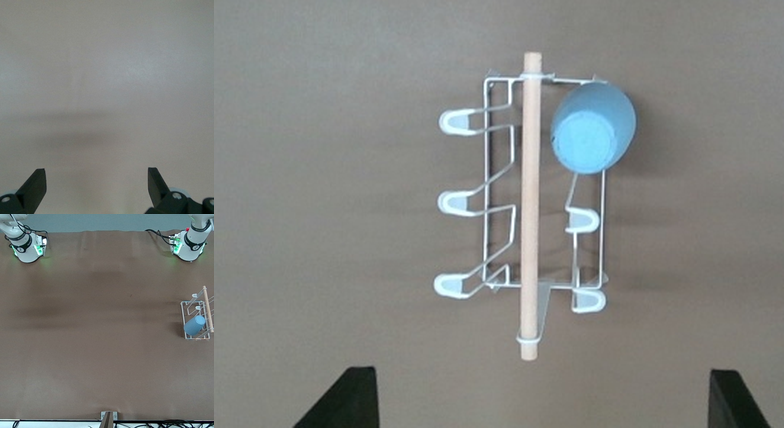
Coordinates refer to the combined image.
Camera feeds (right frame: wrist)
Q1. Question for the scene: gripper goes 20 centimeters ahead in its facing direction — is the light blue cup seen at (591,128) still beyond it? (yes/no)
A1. yes

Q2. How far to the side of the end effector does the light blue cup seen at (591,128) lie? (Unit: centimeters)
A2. Estimate: 2.1 centimeters right.

